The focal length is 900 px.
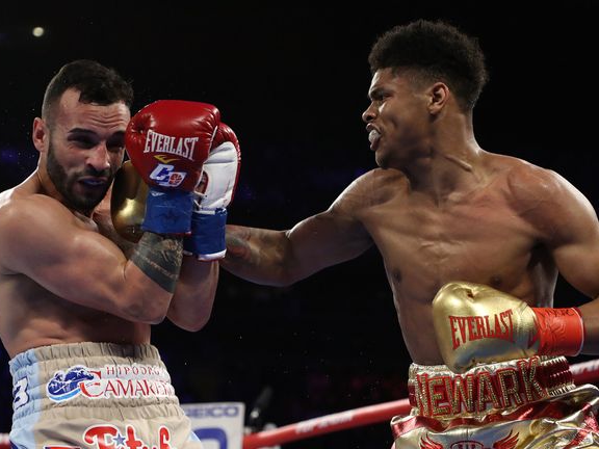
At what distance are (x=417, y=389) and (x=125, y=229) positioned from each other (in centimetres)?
80

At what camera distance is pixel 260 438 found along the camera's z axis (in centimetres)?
317

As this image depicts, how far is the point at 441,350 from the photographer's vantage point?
2005mm

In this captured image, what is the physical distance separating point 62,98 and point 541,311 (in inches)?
46.3

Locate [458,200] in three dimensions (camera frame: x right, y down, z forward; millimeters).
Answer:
(408, -63, 2330)

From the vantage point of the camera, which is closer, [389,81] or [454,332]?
[454,332]

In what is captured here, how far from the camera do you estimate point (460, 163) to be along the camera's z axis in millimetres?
2380

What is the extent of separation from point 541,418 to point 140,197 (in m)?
1.05

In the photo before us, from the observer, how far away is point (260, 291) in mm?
8985

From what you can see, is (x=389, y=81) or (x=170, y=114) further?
(x=389, y=81)

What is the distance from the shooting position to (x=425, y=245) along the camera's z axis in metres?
2.31

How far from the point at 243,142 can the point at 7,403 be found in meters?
3.20

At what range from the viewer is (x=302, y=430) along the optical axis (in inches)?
122

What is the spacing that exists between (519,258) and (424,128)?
44 centimetres

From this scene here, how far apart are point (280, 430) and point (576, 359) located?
5.34 metres

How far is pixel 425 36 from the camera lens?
250 cm

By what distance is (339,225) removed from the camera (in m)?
2.52

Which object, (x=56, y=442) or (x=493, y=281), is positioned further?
(x=493, y=281)

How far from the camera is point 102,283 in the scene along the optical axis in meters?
1.87

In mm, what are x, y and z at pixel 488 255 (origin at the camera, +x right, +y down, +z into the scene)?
(465, 76, 2230)

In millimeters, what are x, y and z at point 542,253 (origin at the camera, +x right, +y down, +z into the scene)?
(605, 71, 2253)
